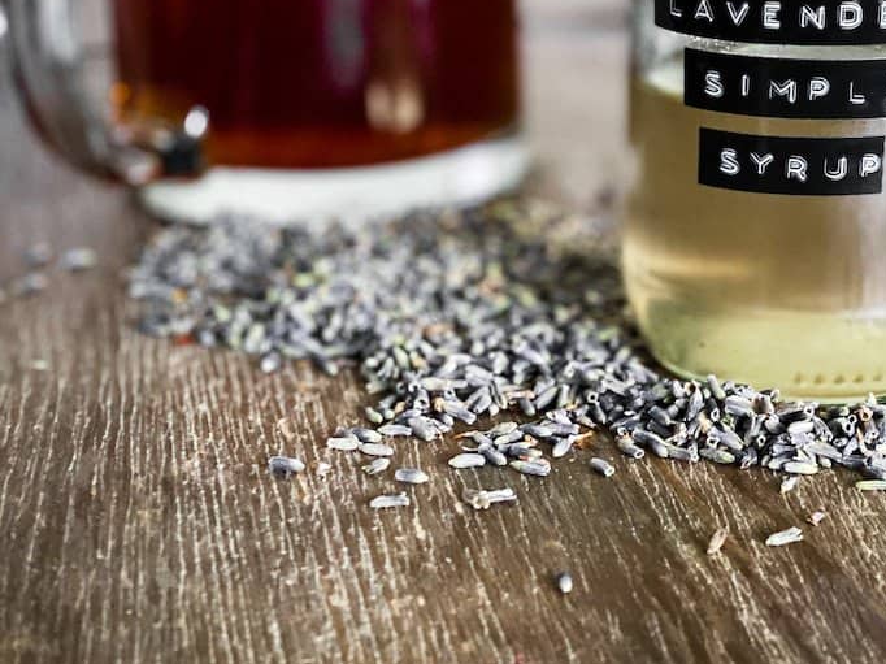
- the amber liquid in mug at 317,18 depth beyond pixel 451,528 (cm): 8.8
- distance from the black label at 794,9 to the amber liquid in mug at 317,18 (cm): 10.9
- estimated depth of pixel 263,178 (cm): 44.6
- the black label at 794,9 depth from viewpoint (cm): 35.9
